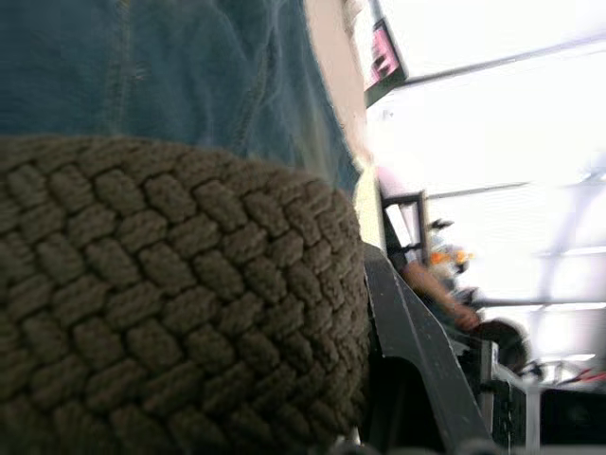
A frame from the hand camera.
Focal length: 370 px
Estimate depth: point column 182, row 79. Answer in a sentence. The estimated depth of point column 182, row 79 from the camera is 7.6 inches.
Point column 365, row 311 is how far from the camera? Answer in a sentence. In this image, the depth of point column 365, row 311 is roughly 2.6 inches.
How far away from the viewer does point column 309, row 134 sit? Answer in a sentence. Judging by eye, point column 309, row 134 is 13.5 inches from the camera.
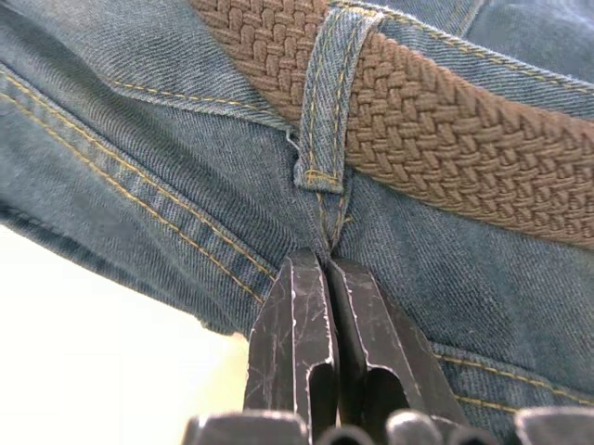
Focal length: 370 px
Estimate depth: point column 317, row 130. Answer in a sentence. The estimated depth of point column 317, row 130 from the camera is 3.8 inches.
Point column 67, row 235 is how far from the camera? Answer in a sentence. In this image, the depth of point column 67, row 235 is roughly 4.8 inches.
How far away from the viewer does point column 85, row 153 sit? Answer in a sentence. Judging by eye, point column 85, row 153 is 4.5 inches from the camera.
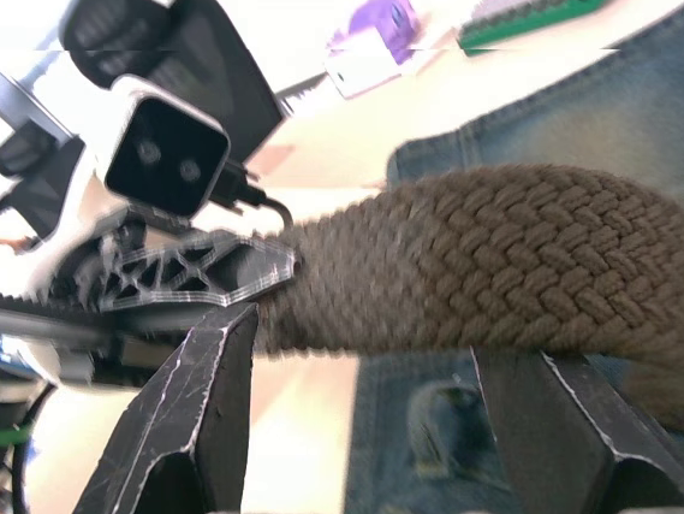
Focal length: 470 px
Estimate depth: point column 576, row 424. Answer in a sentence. The estimated depth of point column 576, row 424 from the camera is 2.5 inches.
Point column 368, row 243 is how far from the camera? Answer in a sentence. In this image, the depth of point column 368, row 243 is roughly 3.6 inches.
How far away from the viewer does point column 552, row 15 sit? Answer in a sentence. Judging by eye, point column 552, row 15 is 16.6 inches from the camera.
